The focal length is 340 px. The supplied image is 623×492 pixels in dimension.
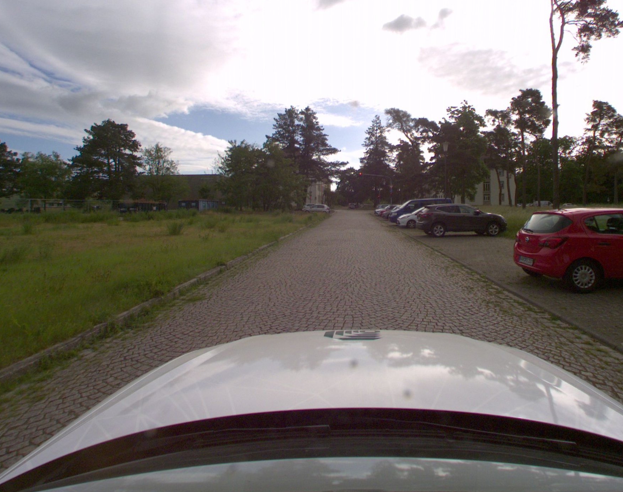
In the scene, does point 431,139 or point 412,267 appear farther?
point 431,139

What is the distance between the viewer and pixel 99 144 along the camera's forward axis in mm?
69051

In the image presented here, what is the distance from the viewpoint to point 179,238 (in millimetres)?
15760

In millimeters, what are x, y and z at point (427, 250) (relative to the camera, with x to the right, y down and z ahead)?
(4009, 154, 11501)

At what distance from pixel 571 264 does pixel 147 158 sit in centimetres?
7799

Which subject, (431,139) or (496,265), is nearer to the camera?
(496,265)

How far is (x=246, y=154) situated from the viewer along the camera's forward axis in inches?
1798

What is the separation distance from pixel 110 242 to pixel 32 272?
6605mm

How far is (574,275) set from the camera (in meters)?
5.71

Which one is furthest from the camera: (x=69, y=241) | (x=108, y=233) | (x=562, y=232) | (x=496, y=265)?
(x=108, y=233)

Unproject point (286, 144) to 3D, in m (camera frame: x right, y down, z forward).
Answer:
(-4.55, -18.95, 63.99)

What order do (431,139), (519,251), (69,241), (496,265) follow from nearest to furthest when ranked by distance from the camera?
(519,251) → (496,265) → (69,241) → (431,139)

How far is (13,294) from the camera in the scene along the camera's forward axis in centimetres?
639

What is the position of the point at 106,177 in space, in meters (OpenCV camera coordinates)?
(-41.77, -14.23, 74.51)

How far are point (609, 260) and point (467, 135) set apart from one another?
190ft

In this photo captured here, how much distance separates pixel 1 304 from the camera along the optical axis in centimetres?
552

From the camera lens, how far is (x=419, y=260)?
929 centimetres

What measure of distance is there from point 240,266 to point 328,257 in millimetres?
2429

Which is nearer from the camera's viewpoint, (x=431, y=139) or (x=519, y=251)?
(x=519, y=251)

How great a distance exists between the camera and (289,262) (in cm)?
926

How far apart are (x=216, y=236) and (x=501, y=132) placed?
6855 cm

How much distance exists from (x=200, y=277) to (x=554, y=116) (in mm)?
29632

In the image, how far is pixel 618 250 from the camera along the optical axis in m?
5.56
